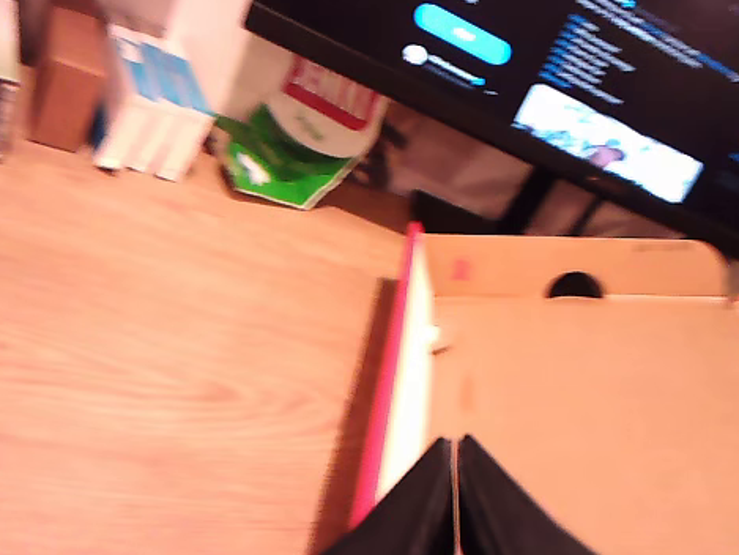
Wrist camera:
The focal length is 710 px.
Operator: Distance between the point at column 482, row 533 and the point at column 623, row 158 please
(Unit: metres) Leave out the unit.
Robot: 0.472
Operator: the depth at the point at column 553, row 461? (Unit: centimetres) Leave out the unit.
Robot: 31.7
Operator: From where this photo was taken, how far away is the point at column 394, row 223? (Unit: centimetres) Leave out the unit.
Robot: 60.9
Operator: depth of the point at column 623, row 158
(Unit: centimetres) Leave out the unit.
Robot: 51.6
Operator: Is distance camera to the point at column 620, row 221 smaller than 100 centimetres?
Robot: yes
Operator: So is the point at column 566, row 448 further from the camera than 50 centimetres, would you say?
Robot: no
